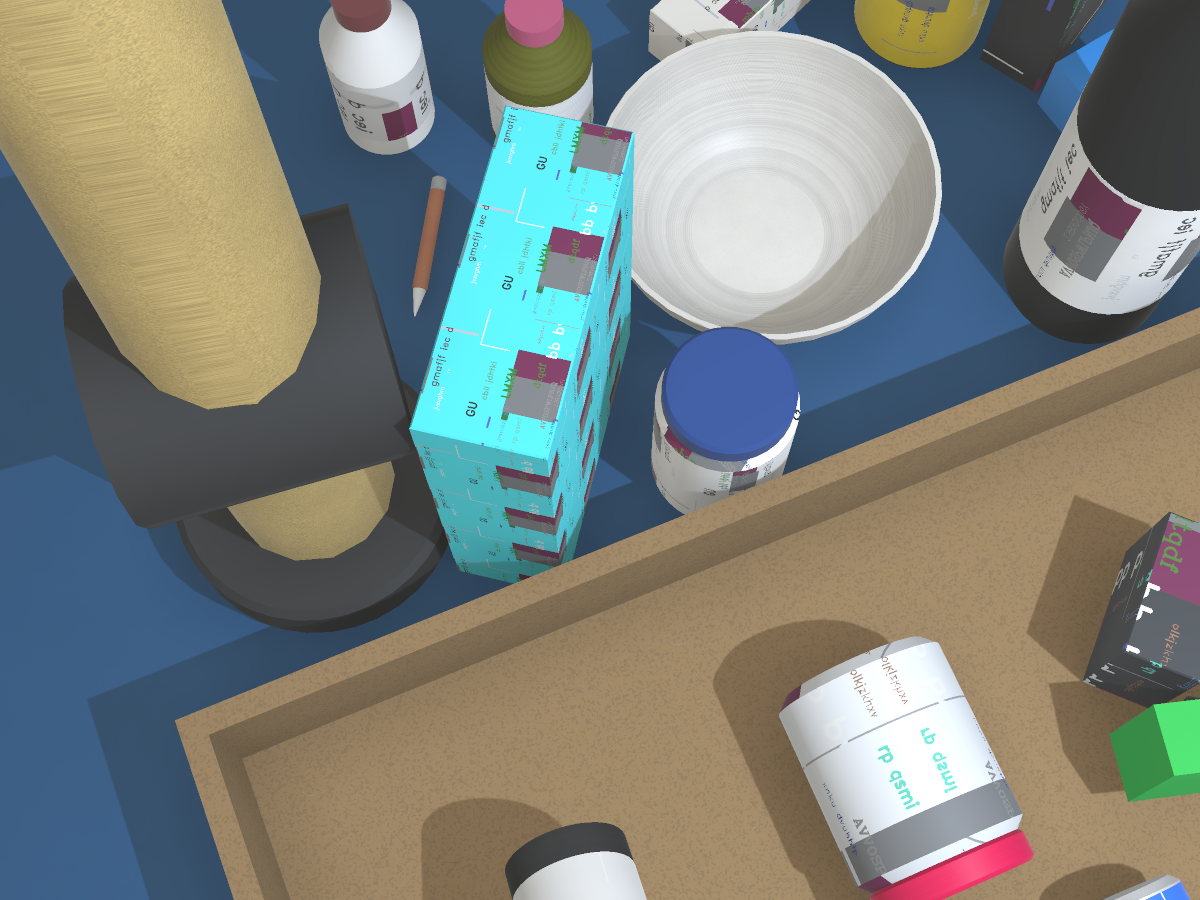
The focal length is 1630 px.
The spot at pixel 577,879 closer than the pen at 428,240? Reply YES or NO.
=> YES.
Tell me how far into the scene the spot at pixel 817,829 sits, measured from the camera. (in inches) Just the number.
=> 31.8
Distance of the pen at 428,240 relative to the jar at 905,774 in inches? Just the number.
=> 15.4
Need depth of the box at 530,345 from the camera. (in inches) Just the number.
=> 26.0
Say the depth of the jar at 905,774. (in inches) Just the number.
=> 28.8
